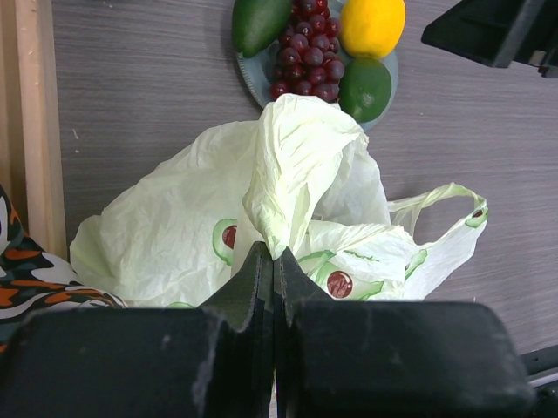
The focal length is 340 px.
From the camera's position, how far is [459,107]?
514 mm

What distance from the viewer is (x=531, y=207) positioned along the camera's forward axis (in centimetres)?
55.2

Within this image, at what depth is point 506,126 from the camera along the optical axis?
54.6cm

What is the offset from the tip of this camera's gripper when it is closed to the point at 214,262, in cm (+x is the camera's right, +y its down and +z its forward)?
(-5.2, 2.6, 14.1)

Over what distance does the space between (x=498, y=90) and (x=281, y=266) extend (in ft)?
1.957

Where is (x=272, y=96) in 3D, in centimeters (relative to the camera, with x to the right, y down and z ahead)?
(-0.8, -12.4, 37.0)

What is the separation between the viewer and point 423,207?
17.08 inches

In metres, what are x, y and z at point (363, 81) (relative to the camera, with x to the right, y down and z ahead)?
(0.093, -0.144, 0.380)

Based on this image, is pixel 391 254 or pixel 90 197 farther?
pixel 90 197

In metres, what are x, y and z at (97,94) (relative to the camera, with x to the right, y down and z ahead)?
(-0.188, -0.120, 0.349)

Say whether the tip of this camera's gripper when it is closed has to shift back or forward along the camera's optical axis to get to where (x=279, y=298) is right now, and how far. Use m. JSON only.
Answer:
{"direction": "back", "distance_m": 0.062}

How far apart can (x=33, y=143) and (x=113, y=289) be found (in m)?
0.141

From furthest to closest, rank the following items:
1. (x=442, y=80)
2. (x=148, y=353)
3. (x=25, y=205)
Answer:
(x=442, y=80) → (x=25, y=205) → (x=148, y=353)

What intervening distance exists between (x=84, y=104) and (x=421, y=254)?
0.375m

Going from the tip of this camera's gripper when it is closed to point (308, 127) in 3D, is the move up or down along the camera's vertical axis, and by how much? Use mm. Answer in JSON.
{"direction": "up", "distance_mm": 56}

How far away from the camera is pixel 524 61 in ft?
0.797

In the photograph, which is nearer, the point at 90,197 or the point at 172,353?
the point at 172,353

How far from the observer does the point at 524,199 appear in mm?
548

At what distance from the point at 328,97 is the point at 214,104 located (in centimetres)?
12.8

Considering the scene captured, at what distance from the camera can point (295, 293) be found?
0.293 feet

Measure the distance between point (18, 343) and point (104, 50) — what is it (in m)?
0.402

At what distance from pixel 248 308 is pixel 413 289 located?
0.328m

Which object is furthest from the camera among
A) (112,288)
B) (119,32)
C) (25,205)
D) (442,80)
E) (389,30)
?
(442,80)

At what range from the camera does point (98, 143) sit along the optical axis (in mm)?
346

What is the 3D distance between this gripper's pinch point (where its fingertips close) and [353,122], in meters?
0.086

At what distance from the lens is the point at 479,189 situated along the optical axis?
0.515 metres

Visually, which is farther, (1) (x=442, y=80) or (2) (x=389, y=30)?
(1) (x=442, y=80)
